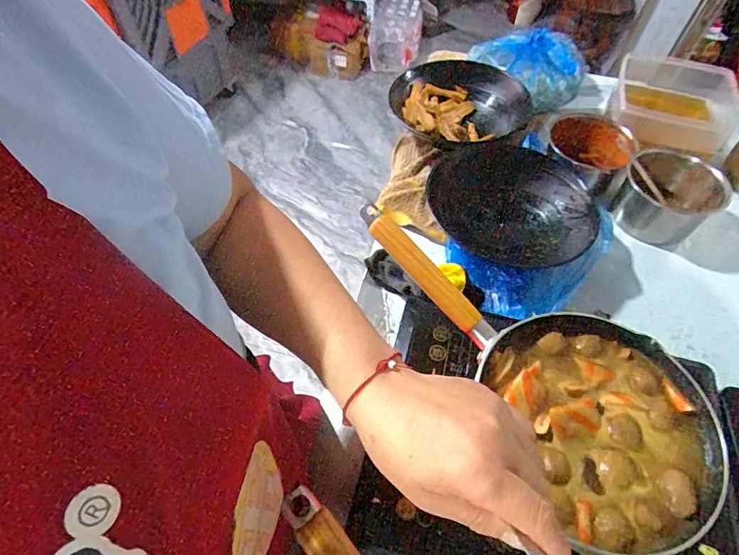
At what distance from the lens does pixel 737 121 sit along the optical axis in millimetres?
850

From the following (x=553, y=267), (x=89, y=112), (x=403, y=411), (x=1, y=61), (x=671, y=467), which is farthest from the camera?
(x=553, y=267)

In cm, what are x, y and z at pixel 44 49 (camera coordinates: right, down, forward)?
(-13.0, -9.1, 17.6)

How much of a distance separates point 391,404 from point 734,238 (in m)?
0.703

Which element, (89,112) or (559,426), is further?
(559,426)

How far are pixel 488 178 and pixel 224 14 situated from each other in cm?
186.6

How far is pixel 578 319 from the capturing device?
0.426 metres

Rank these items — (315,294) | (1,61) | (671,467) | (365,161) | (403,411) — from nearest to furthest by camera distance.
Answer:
(1,61), (403,411), (315,294), (671,467), (365,161)

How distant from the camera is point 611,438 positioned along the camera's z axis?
373mm

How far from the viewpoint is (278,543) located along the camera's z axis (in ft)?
1.345

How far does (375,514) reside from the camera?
397mm

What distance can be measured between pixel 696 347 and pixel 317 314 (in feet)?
1.726

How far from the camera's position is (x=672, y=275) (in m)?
0.613

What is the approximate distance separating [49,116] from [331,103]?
2567 mm

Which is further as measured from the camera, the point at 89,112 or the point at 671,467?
the point at 671,467

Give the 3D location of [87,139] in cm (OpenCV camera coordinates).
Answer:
(-12.0, -5.9, 18.7)

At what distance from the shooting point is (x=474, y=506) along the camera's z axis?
229mm

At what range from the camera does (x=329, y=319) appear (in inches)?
11.22

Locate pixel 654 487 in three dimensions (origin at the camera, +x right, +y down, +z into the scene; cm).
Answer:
(23.0, 16.8, 35.3)

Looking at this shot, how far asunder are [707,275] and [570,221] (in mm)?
206

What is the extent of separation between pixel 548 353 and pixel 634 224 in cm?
38.0

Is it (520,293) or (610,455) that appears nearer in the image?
(610,455)

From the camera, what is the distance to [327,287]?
30.7 cm
